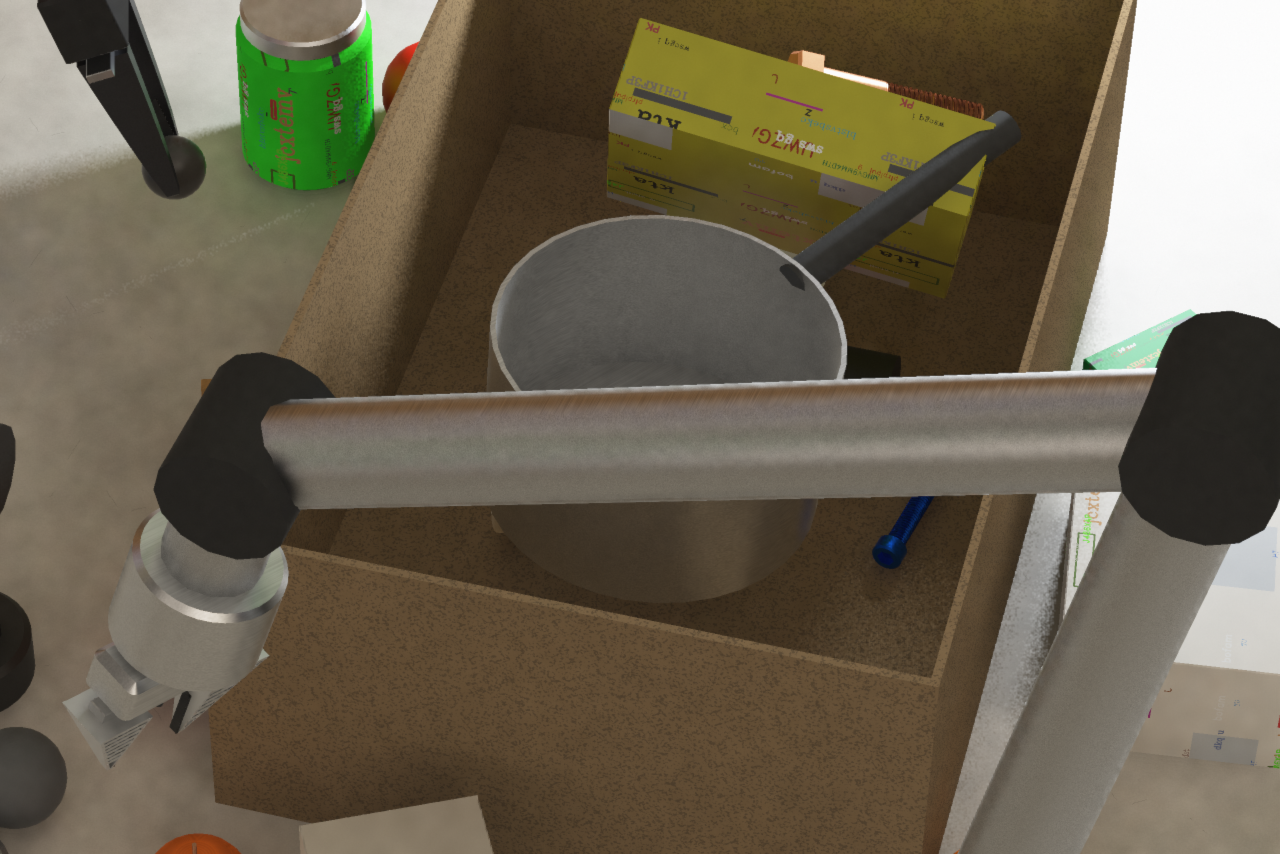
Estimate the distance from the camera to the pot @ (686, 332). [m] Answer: 2.60 m
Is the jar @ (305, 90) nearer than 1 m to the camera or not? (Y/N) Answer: N
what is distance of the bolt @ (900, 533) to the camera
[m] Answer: 2.63 m
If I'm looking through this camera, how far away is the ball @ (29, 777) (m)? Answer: 2.44 m
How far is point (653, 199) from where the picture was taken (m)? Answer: 2.71 m
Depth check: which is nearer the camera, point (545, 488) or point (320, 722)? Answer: point (545, 488)
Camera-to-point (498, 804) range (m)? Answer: 2.43 m
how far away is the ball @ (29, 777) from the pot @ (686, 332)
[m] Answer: 0.47 m
